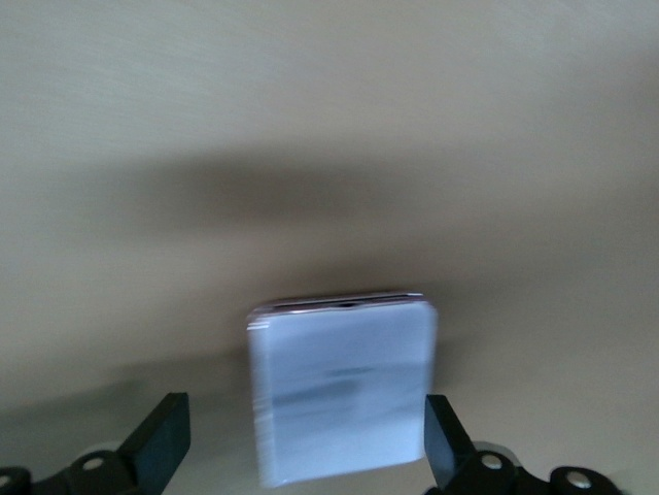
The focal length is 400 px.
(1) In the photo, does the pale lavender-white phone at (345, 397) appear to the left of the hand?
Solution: Nope
